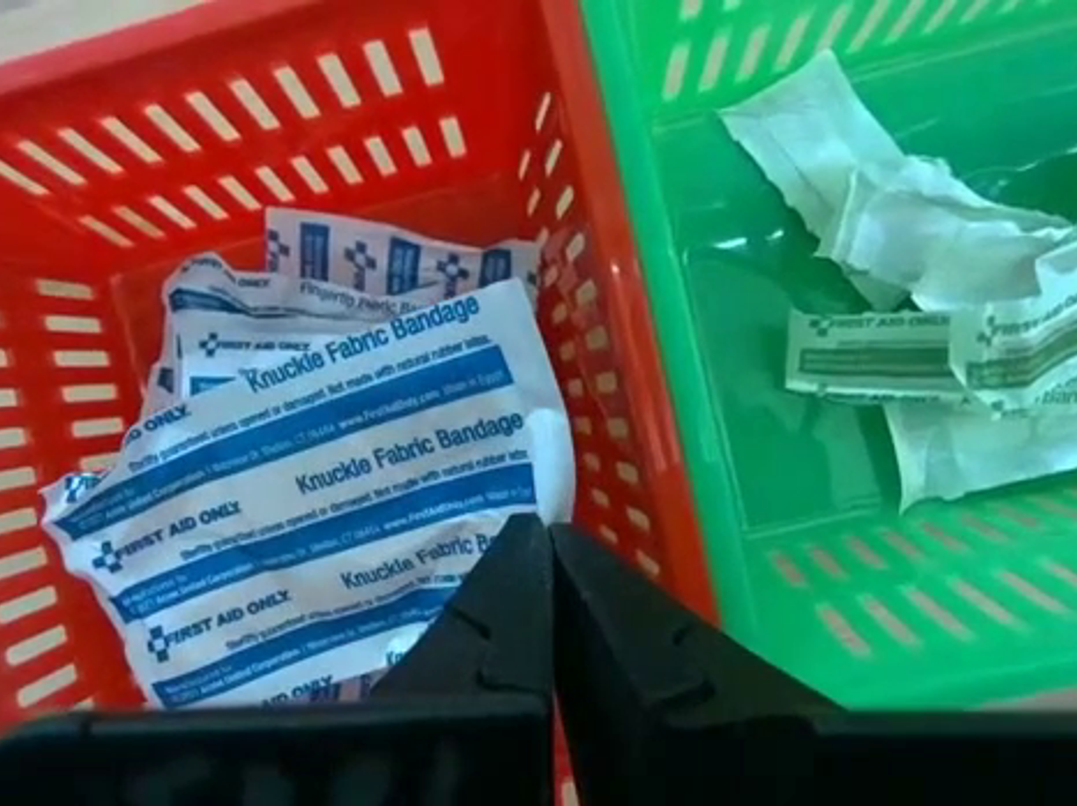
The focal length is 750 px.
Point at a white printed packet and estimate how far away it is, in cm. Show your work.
Pixel: (303, 499)
Opposite edges: (104, 606), (566, 428)
Span in pixels = √((566 - 104)² + (606 - 428)²) = 495 px
True span ≈ 8.4 cm
Distance from the camera = focal length · true span / span in pixels = 750 · 8.4 / 495 = 12.7 cm
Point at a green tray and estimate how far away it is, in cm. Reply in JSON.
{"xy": [1022, 590], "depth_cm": 11.4}
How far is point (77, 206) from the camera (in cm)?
13.6
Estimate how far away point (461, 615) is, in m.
0.076
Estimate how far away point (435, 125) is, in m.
0.134
